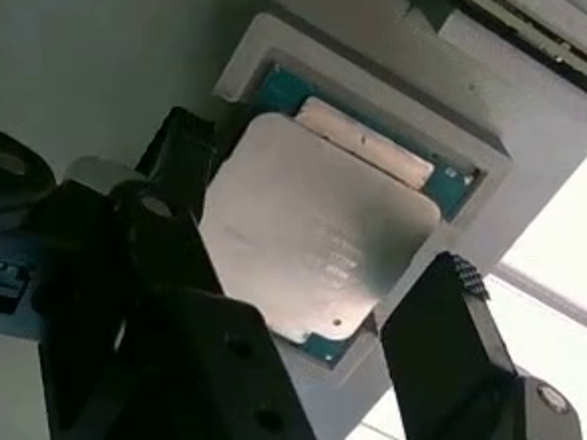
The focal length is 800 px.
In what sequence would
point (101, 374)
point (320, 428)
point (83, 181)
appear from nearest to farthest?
point (101, 374), point (83, 181), point (320, 428)

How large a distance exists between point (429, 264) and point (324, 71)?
0.04 metres

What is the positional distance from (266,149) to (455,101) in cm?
4.0

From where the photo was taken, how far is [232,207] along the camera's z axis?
15.5 centimetres

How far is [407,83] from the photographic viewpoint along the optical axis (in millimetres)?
158

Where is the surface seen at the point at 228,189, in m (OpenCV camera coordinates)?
(-0.013, -0.006, 0.153)

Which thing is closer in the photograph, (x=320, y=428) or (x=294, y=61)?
(x=294, y=61)

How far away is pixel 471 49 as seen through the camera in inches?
5.31

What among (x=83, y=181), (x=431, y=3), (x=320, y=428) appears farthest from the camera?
(x=320, y=428)

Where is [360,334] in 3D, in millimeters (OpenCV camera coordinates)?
(14, 25, 171)

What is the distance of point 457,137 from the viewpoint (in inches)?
6.03

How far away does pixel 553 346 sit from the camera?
19.7 cm

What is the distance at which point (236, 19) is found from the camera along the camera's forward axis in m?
0.15

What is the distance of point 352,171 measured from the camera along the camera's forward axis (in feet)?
0.49

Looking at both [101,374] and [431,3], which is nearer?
[101,374]

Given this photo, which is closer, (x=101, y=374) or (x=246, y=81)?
(x=101, y=374)

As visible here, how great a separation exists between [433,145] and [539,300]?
0.194 ft

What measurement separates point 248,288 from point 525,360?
79mm

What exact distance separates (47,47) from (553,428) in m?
0.11

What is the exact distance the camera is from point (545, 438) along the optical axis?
4.30 inches

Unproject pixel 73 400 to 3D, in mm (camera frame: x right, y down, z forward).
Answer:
(-30, 25, 107)

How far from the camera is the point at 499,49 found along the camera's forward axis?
0.439 ft

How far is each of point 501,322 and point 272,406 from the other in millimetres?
122
